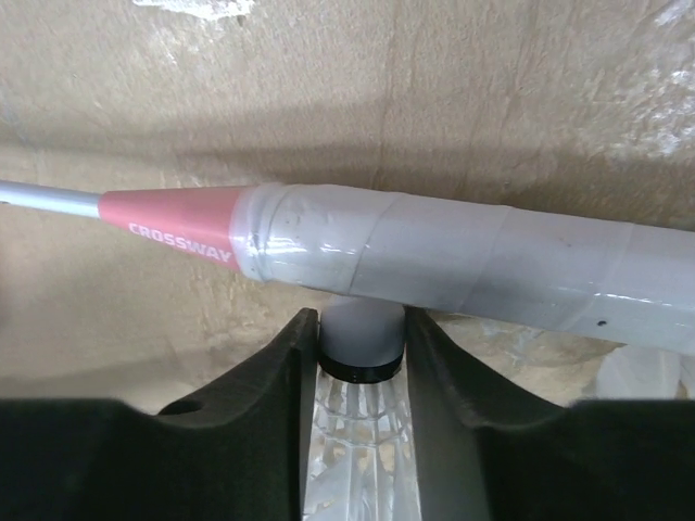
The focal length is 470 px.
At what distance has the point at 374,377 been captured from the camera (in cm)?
13.2

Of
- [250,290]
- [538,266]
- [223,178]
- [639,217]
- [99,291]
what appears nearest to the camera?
[538,266]

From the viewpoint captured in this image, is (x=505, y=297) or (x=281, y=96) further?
(x=281, y=96)

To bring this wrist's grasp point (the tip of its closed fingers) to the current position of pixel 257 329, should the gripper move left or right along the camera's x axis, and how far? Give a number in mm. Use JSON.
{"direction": "left", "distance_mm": 38}

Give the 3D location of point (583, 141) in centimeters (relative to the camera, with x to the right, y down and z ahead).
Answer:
(5.4, -2.7, 10.6)

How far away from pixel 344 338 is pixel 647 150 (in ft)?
0.283

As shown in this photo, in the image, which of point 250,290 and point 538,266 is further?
point 250,290

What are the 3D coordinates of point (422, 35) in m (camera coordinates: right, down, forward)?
(0.017, -0.049, 0.103)

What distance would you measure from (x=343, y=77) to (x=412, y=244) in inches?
1.79

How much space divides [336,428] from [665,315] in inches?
3.71

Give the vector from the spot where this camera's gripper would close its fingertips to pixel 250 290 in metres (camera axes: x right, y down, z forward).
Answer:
(-0.039, -0.007, 0.018)

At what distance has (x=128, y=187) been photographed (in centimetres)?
15.4

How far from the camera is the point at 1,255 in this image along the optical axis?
7.74 inches

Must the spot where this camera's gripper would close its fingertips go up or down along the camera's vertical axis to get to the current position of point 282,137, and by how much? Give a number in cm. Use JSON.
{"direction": "up", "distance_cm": 5.1}

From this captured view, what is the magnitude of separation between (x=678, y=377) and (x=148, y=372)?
0.210 metres

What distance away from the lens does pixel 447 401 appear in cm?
7.7

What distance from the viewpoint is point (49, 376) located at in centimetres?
25.0

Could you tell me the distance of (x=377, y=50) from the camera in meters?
0.108

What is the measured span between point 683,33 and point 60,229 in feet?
0.638

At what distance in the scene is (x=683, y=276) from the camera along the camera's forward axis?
0.086 metres

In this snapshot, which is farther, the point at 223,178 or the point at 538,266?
the point at 223,178

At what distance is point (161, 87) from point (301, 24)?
0.148ft

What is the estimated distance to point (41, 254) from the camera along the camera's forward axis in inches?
7.42

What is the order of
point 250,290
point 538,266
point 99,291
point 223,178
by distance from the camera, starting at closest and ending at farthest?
point 538,266 < point 223,178 < point 250,290 < point 99,291

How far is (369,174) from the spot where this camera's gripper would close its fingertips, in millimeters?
47

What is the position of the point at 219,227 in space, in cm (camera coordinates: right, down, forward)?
(-3.0, -0.8, 11.1)

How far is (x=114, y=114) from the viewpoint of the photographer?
5.47 inches
